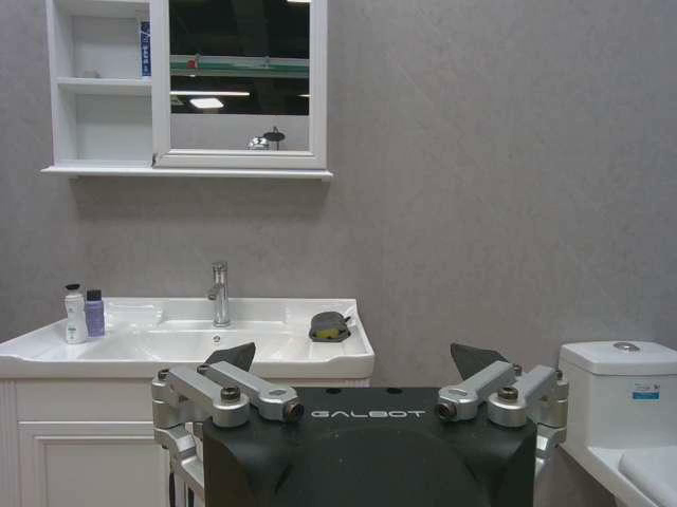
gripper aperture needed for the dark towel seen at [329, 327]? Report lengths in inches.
~3.9 inches
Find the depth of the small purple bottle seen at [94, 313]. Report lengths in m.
~1.060 meters
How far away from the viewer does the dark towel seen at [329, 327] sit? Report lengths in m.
~1.067 meters
